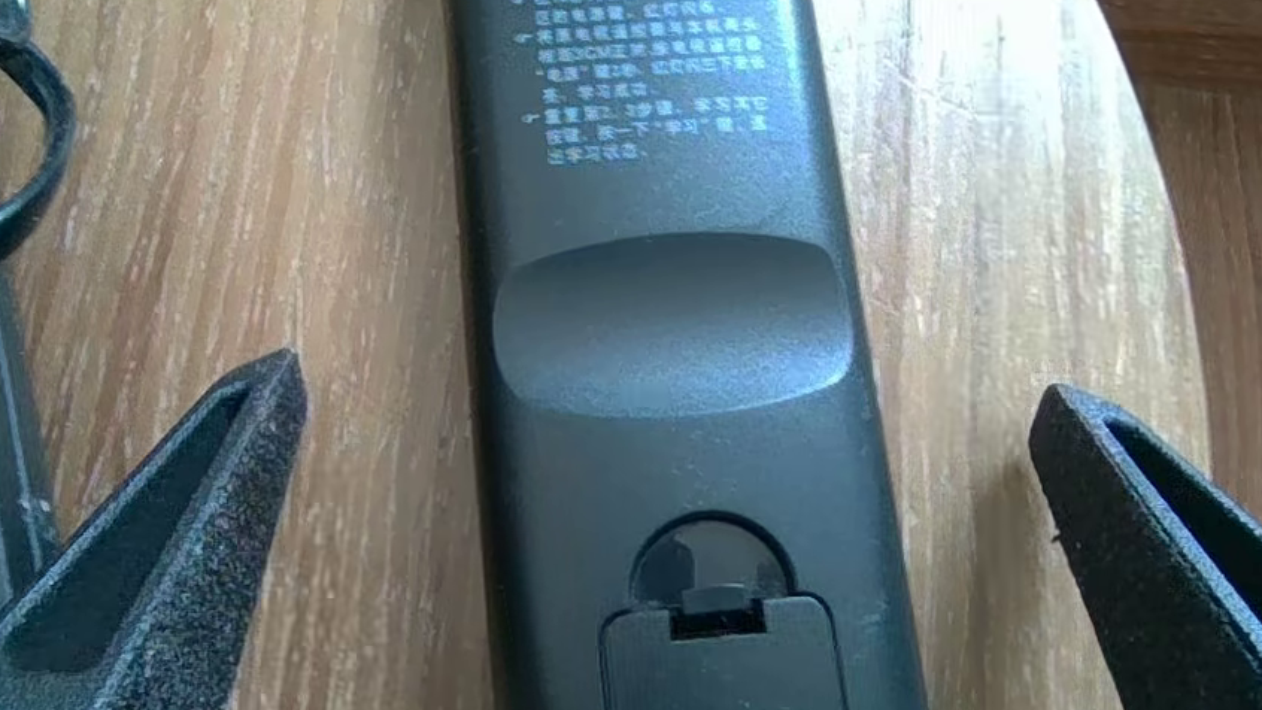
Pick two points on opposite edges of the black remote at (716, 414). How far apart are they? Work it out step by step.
True size: about 4.2 cm
Edge pixels: (480, 432), (875, 403)
Apparent size = sqrt((875 - 480)^2 + (432 - 403)^2) = 396 px
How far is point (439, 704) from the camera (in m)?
0.12
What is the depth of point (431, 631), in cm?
12.3
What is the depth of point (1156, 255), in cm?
13.1
